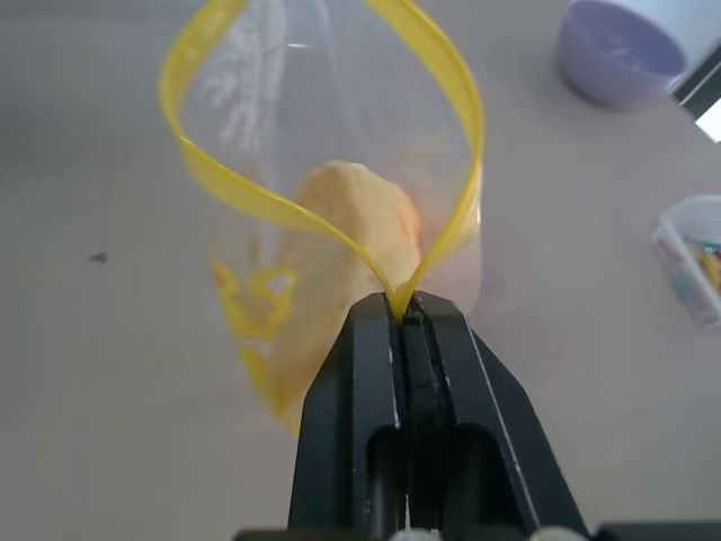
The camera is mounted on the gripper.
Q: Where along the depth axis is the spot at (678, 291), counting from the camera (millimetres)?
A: Close to 347 mm.
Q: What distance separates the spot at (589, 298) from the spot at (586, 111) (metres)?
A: 0.243 m
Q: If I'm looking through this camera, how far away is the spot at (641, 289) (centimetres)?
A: Looks like 33.9 cm.
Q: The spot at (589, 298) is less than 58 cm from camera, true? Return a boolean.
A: true
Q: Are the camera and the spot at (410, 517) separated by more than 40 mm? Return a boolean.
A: true
